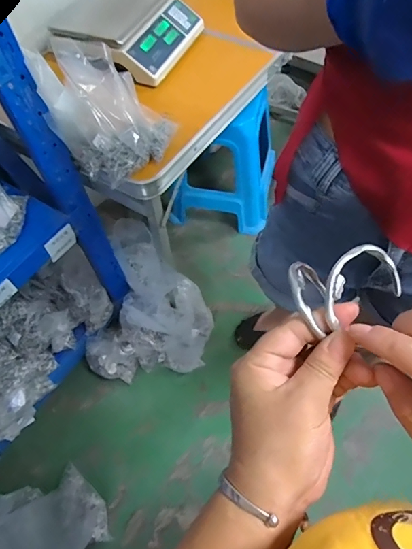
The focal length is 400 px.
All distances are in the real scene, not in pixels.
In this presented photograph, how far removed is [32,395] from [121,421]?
281 mm

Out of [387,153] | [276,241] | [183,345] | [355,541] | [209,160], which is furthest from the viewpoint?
[209,160]

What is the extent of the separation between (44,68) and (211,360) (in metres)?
0.95

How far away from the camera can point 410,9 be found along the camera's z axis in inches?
8.78

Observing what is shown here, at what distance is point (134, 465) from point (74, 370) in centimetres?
35.4

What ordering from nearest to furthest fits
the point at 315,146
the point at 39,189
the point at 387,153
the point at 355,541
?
the point at 355,541 → the point at 387,153 → the point at 315,146 → the point at 39,189

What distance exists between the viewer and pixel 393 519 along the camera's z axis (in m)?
0.19

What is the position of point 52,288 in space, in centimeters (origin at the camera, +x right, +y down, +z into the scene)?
(-46.6, 4.1, 122.5)

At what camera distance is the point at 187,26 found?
1.11m

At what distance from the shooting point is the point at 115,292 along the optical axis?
1.28m

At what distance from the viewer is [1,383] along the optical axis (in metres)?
1.14

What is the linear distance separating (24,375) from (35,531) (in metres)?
0.40

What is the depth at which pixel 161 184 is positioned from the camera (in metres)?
0.90

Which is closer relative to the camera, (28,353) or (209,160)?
(28,353)

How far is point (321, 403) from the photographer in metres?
0.22

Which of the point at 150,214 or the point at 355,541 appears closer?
the point at 355,541

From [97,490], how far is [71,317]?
1.679 ft

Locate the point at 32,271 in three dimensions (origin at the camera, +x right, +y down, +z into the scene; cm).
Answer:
(-50.7, -0.8, 118.2)

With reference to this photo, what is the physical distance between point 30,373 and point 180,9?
1115 millimetres

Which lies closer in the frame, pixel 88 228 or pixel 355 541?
pixel 355 541

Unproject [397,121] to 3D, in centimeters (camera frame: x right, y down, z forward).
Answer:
(19.7, -15.7, 41.4)

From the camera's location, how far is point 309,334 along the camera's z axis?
0.24m

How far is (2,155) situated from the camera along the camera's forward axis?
103.7 cm
